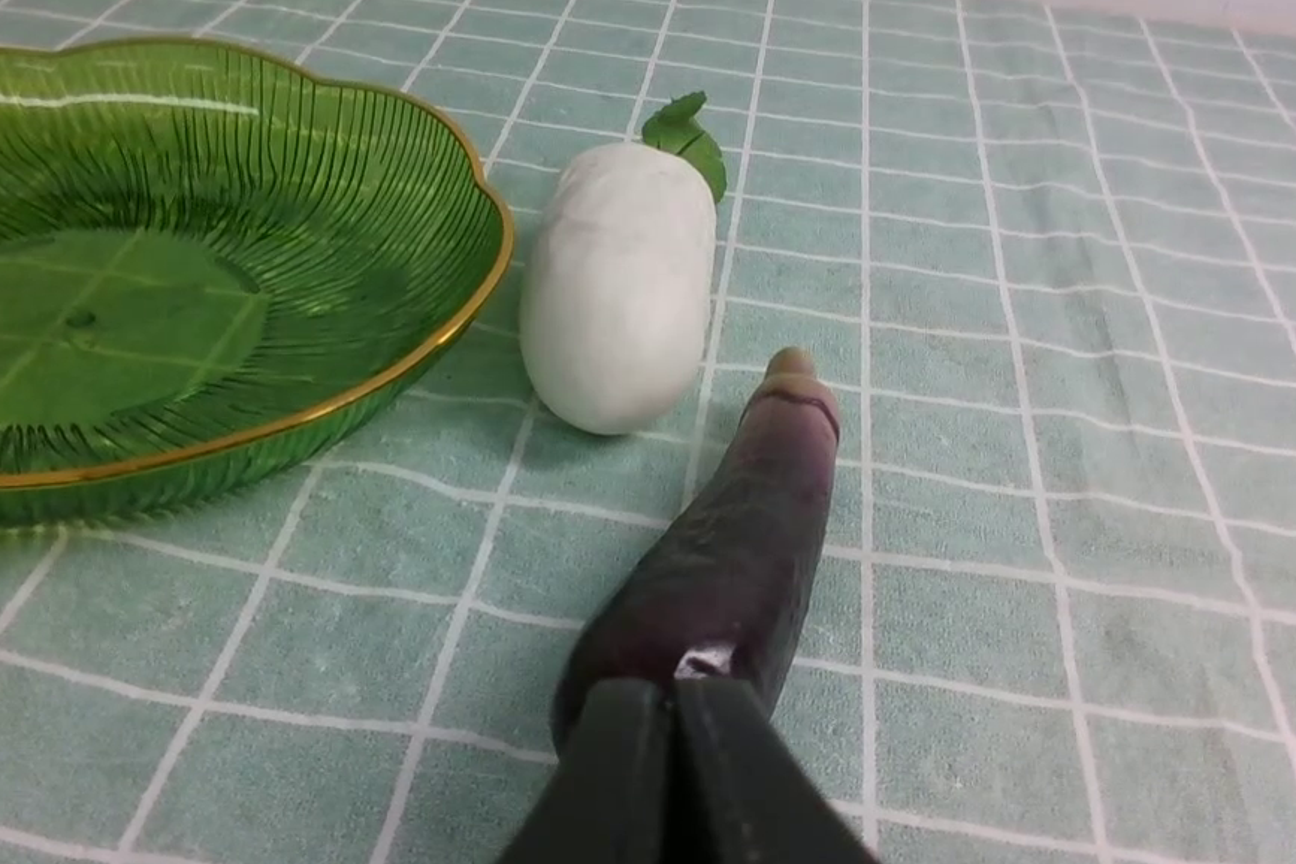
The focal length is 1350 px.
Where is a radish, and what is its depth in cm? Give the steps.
Location: (615, 305)
Opposite edges: (532, 249), (712, 270)
Size in the image = √((712 - 532)² + (270 - 249)²) = 181 px
Actual size ≈ 5.0 cm
Depth = focal length × actual size / size in the image = 1350 × 5.0 / 181 = 37.3 cm
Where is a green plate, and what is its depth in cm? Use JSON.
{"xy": [50, 283], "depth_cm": 41.8}
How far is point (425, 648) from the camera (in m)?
0.310
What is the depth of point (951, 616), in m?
0.333
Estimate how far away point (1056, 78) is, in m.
0.635
